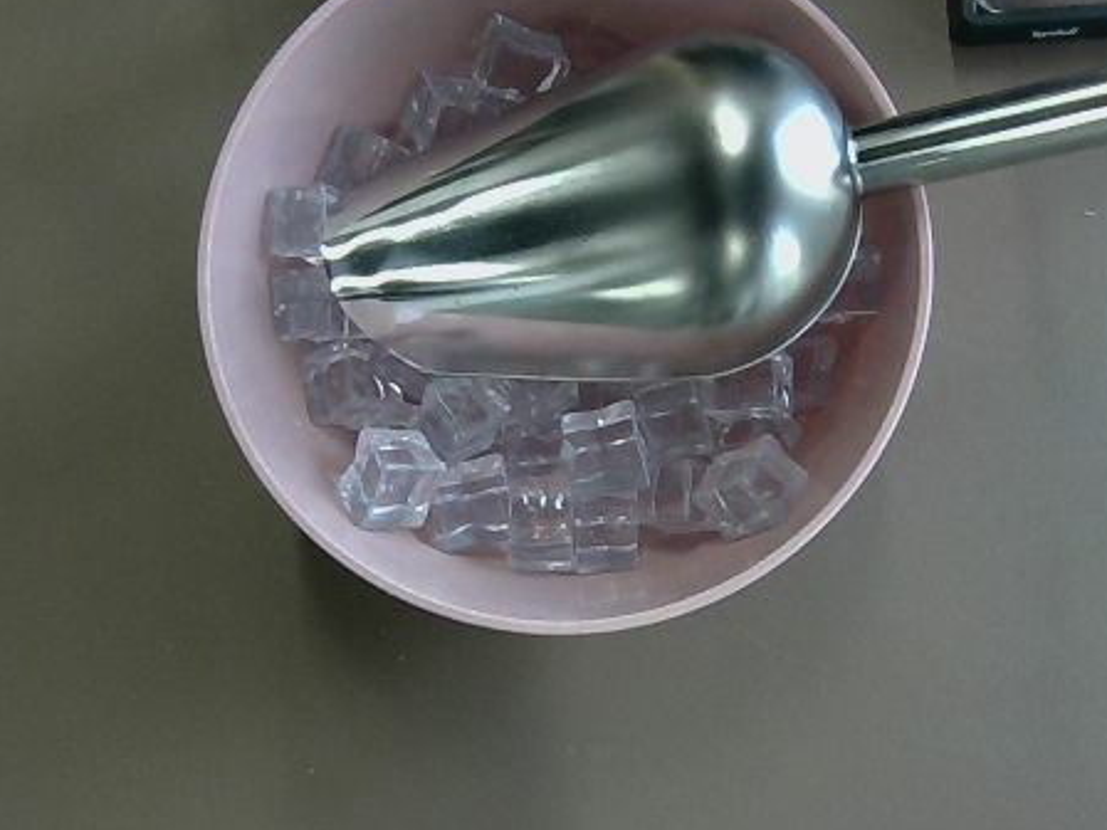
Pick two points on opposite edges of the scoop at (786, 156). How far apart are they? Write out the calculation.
Real span ≈ 7.1 cm
Opposite edges: (736, 37), (840, 282)
Apparent span = sqrt((840 - 736)^2 + (282 - 37)^2) = 266 px
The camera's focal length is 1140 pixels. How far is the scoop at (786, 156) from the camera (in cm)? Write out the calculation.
Depth = focal length * real span / apparent span = 1140 * 7.1 / 266 = 30.4 cm
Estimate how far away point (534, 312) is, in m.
0.31
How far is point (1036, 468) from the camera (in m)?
0.40
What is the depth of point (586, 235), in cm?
30.3
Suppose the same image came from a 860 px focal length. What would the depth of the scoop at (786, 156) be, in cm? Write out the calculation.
Depth = focal length * real span / apparent span = 860 * 7.1 / 266 = 23.0 cm
